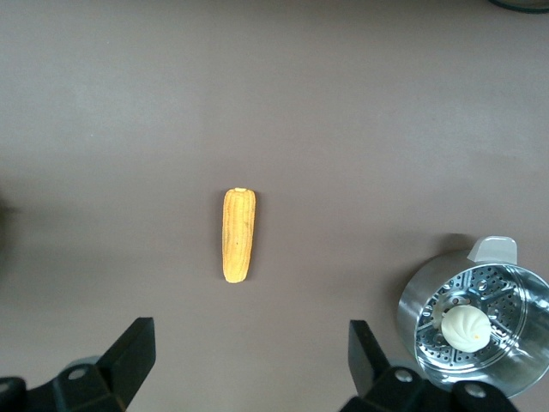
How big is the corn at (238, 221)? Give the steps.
True span: about 15.3 cm
Endpoints: (236, 282), (240, 188)
Span in pixels = sqrt((240 - 236)^2 + (282 - 188)^2) = 94 px
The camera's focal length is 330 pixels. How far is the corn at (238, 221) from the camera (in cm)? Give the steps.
Depth = focal length * true span / span in pixels = 330 * 15.3 / 94 = 53.7 cm
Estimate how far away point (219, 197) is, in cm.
55.6
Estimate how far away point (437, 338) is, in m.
0.601
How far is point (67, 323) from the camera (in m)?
0.584
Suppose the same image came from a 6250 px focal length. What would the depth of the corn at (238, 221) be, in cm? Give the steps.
Depth = focal length * true span / span in pixels = 6250 * 15.3 / 94 = 1017.3 cm
